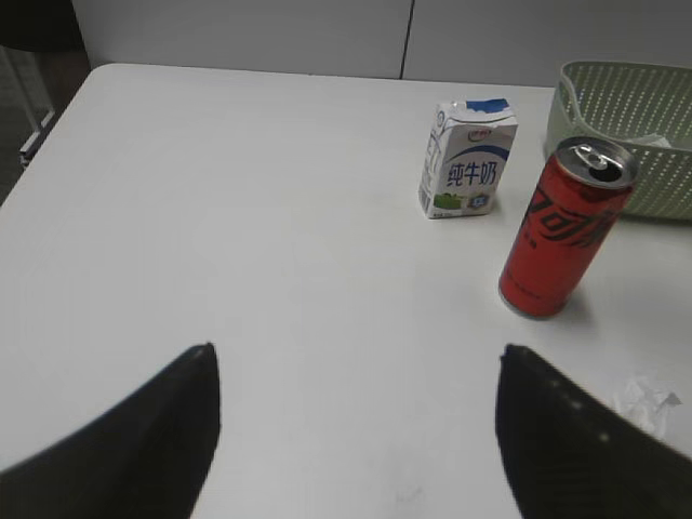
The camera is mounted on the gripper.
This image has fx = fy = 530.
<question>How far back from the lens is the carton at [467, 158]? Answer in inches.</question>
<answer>approx. 18 in</answer>
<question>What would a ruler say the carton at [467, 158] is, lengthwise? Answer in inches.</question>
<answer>approx. 4 in</answer>
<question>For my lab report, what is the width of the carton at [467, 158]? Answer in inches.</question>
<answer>approx. 3 in</answer>
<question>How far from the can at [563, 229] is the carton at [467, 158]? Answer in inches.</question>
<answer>approx. 5 in</answer>
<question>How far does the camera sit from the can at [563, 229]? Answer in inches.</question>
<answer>approx. 14 in</answer>
